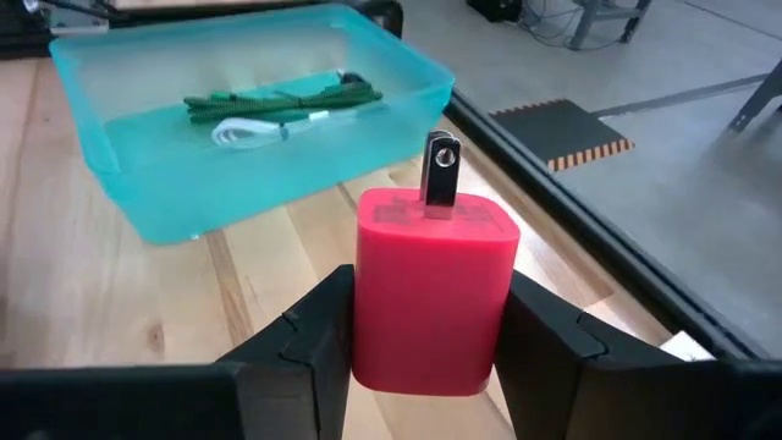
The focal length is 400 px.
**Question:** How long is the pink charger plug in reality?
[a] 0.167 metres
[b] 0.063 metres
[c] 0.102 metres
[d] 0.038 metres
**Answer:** b

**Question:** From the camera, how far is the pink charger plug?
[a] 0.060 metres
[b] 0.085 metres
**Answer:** b

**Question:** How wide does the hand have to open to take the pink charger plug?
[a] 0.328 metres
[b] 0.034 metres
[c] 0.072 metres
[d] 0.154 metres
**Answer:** b

